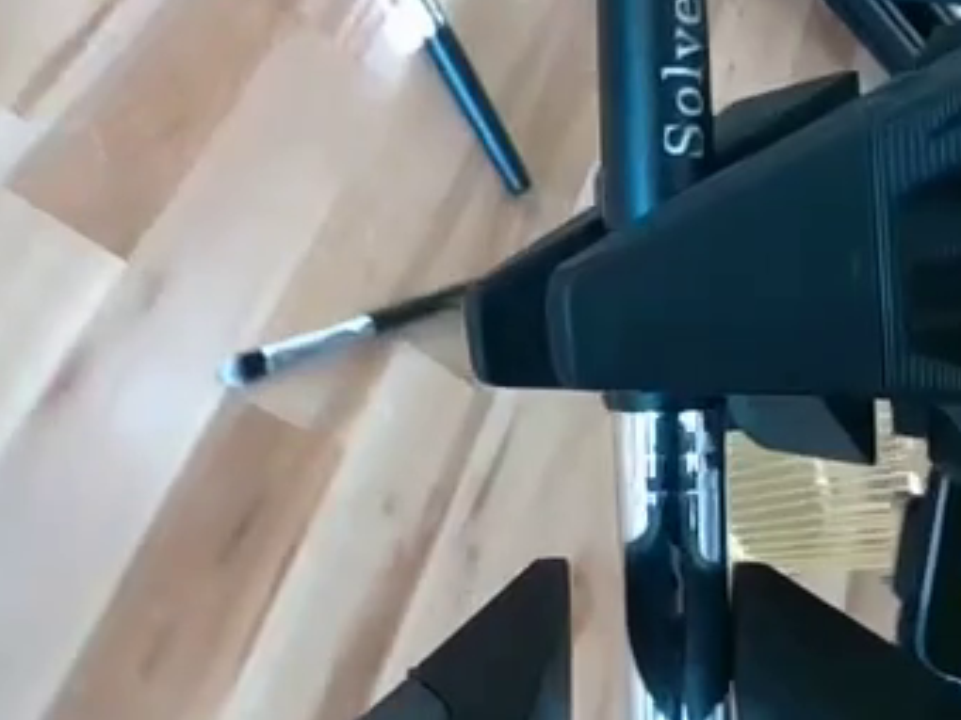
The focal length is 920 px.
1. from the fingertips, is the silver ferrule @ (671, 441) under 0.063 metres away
yes
